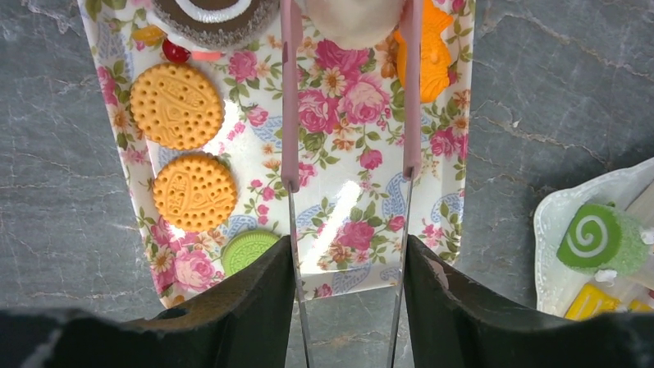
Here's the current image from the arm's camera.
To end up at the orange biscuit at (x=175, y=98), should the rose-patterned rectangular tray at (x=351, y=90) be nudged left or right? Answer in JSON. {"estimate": "left"}
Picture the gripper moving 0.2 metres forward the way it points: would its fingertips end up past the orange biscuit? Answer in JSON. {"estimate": true}
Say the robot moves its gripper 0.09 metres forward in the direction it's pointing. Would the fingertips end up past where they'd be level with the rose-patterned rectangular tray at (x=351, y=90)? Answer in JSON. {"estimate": false}
